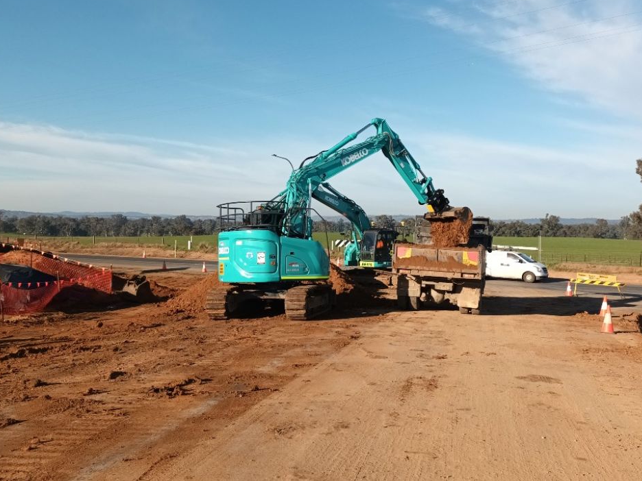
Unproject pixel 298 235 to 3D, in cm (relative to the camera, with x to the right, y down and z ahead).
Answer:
(-61, -14, 1510)

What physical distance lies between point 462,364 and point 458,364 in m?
0.07

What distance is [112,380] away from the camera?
8.21 m

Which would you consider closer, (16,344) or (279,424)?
(279,424)

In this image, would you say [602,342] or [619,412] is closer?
[619,412]

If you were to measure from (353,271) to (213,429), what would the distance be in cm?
1352

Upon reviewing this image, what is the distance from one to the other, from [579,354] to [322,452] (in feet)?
23.3

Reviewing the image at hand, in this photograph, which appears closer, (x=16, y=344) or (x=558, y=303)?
(x=16, y=344)

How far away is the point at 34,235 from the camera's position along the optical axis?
2653 inches

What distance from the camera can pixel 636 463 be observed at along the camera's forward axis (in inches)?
204

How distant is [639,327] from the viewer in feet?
51.1

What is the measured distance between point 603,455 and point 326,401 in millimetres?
3297

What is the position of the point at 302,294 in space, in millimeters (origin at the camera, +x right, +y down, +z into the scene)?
(-464, 1376, 13708)

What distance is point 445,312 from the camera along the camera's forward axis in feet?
52.9

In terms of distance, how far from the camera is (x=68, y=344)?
11.0m

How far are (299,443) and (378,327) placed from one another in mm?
7987

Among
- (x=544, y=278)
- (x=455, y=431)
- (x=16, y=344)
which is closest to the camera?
(x=455, y=431)

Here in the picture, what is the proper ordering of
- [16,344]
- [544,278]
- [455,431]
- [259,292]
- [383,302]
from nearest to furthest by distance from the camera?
[455,431] < [16,344] < [259,292] < [383,302] < [544,278]

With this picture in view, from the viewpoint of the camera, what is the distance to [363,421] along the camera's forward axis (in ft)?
20.8

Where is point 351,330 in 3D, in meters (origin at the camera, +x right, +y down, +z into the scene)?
(0.74, 2.17, 13.01)

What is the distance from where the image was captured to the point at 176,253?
47.8 m

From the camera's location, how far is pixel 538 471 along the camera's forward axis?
16.3 feet

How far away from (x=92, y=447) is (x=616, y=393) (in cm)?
687
